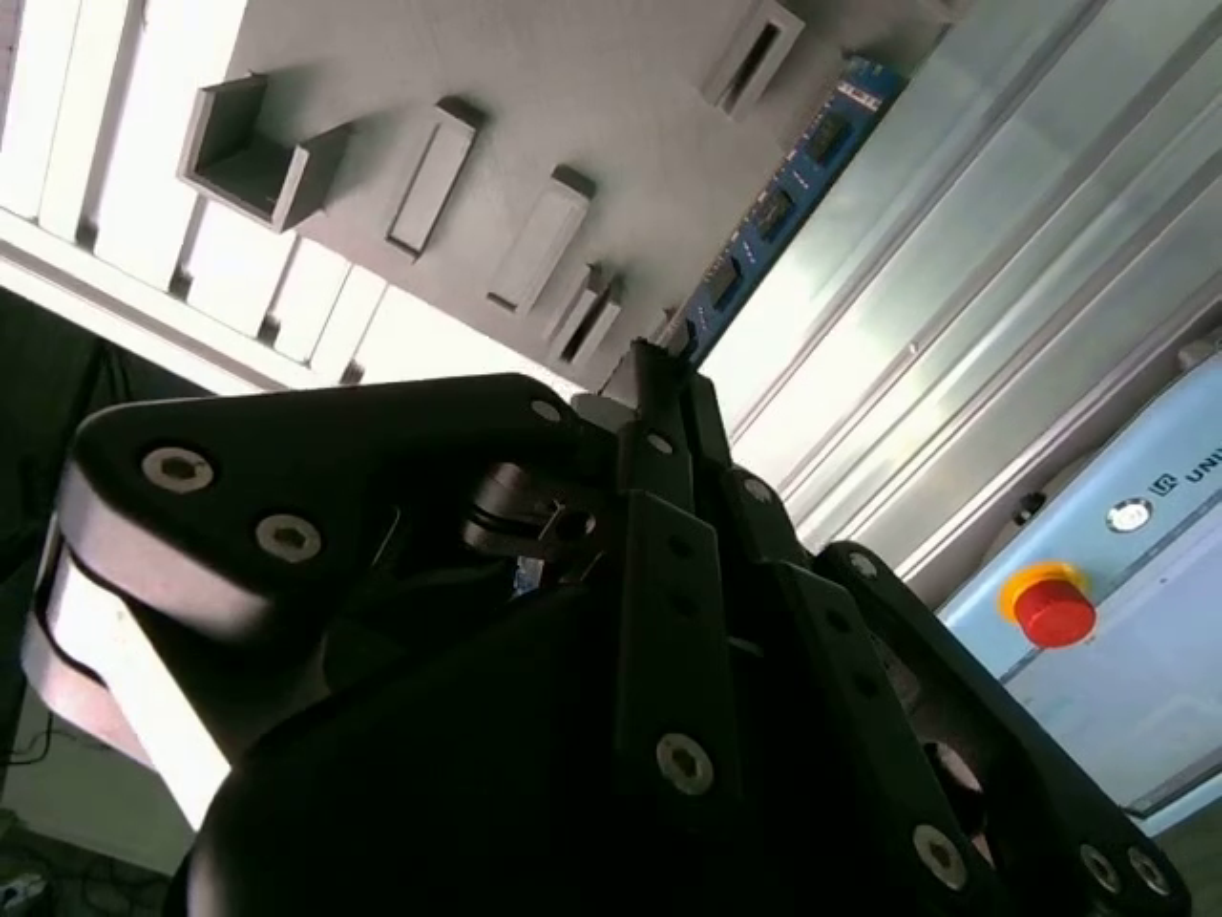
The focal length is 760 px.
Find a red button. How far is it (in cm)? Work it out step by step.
Pixel: (1054, 612)
Edges: (1024, 632), (1083, 596)
Size in the image = sqrt((1083 - 1024)^2 + (632 - 596)^2) = 69 px
Real size ≈ 2.7 cm
Distance from the camera = focal length * real size / size in the image = 760 * 2.7 / 69 = 29.7 cm
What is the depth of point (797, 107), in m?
0.266
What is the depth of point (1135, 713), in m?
0.381
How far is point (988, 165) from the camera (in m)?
0.278
